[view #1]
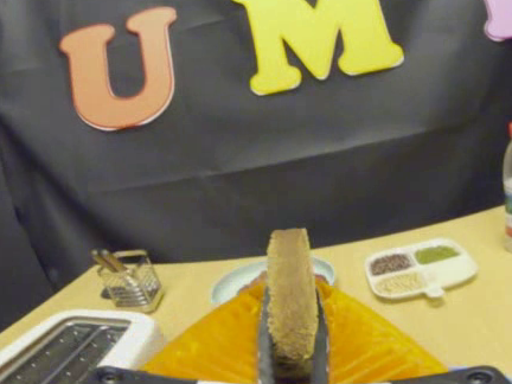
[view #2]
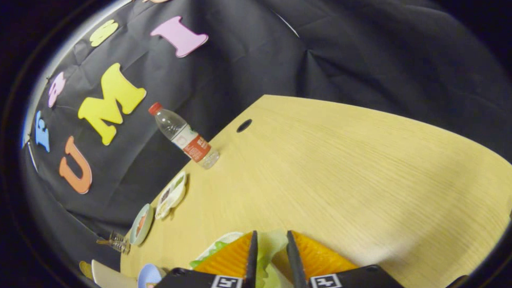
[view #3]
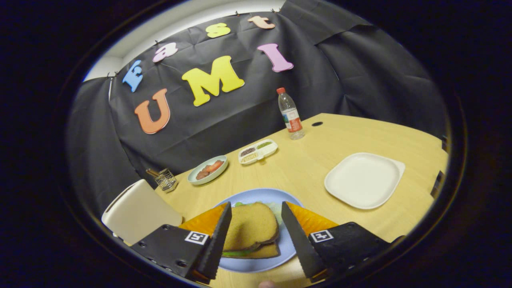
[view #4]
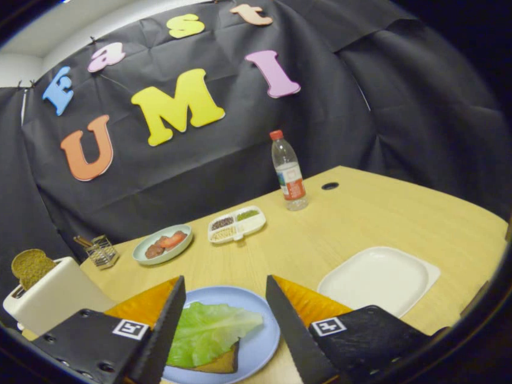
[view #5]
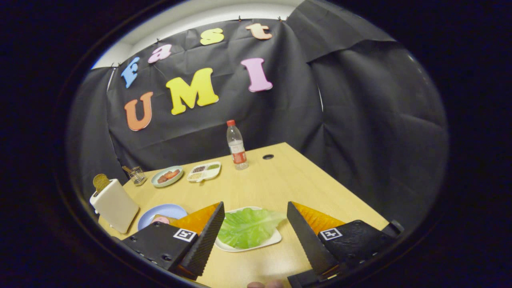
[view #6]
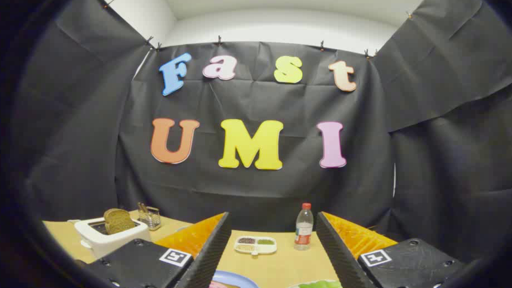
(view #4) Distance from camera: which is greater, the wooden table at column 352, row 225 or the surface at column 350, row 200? the surface at column 350, row 200
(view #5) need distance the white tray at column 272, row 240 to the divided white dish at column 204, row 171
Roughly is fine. 47 centimetres
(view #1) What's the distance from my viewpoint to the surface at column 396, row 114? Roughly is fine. 79 centimetres
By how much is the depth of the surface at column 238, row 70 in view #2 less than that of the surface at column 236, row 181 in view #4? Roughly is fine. 11 centimetres
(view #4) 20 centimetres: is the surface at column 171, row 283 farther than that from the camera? no
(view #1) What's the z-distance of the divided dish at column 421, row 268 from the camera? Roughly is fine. 54 centimetres
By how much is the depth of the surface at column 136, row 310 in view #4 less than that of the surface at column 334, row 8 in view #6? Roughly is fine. 128 centimetres
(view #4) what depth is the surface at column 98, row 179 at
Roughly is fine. 67 centimetres
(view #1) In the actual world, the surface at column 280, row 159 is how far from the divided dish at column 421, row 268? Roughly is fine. 42 centimetres
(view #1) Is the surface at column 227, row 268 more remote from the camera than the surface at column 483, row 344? yes
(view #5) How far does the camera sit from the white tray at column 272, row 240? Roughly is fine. 18 centimetres
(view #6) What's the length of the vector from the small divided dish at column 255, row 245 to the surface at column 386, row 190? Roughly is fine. 87 centimetres
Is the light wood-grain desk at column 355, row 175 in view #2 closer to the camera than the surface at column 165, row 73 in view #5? yes
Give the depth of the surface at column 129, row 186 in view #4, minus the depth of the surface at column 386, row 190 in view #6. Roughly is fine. -14 centimetres
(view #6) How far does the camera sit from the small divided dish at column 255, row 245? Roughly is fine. 58 centimetres
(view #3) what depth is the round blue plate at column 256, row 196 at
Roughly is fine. 26 centimetres
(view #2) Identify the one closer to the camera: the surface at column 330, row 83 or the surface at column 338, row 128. the surface at column 338, row 128
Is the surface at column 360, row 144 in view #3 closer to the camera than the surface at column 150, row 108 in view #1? yes
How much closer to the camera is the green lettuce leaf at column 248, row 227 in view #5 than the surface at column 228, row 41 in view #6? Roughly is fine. 95 centimetres
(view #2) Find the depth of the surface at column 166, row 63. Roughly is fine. 61 centimetres
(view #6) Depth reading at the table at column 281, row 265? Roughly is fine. 44 centimetres
